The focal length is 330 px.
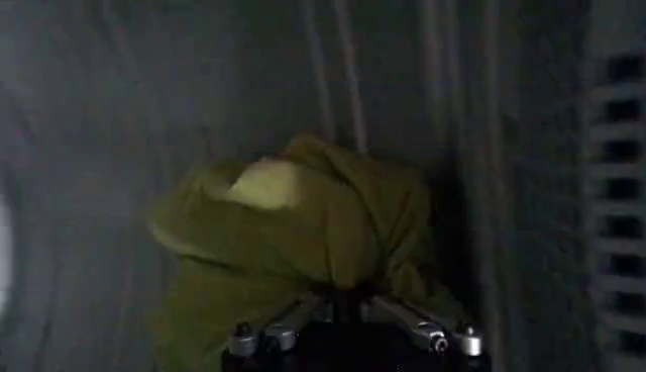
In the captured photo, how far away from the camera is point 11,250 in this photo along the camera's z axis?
0.382m

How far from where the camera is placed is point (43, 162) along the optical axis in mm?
356

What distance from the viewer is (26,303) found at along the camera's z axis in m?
0.394

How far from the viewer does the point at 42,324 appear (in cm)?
39.8

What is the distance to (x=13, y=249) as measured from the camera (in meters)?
0.382

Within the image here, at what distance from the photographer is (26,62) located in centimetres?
32.2

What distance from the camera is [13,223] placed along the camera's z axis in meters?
0.380

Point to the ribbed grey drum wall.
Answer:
(101, 121)

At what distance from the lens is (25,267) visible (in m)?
0.383
